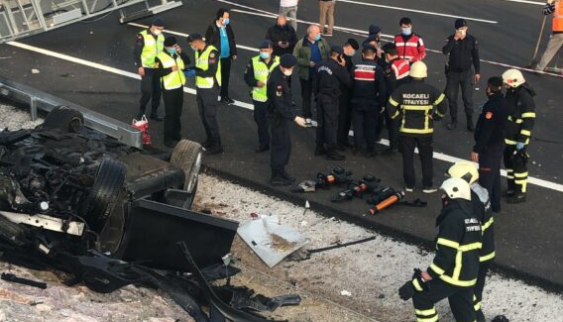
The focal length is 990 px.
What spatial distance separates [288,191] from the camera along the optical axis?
13.0m

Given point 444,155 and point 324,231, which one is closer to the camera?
point 324,231

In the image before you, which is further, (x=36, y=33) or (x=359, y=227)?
(x=36, y=33)

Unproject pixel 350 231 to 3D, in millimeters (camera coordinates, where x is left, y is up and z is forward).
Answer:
(-818, -841, 11925)

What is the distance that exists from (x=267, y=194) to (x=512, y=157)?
3.13 meters

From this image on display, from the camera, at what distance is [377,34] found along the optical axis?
15248 millimetres

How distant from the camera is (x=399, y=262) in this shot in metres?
11.1

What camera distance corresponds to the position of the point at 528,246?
11376 mm

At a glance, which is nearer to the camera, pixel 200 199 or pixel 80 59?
pixel 200 199

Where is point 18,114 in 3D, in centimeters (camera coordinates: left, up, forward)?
(437, 77, 1609)

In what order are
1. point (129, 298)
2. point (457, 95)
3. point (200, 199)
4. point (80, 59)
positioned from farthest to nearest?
point (80, 59)
point (457, 95)
point (200, 199)
point (129, 298)

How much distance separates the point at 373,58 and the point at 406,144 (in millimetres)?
1881

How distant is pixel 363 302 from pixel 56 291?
3307 millimetres

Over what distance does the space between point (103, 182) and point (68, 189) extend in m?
0.38

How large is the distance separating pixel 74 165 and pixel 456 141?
708 centimetres

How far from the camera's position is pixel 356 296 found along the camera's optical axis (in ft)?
34.3

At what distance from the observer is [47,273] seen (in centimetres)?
918

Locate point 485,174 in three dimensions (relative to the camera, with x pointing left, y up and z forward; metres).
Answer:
(-2.45, -0.17, 12.19)

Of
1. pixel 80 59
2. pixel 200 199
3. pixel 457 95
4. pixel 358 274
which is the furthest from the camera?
pixel 80 59

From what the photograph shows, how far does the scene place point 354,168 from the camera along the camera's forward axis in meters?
13.9

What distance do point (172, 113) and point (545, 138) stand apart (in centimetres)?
561

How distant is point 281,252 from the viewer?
446 inches

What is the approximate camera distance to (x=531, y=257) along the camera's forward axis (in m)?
11.1
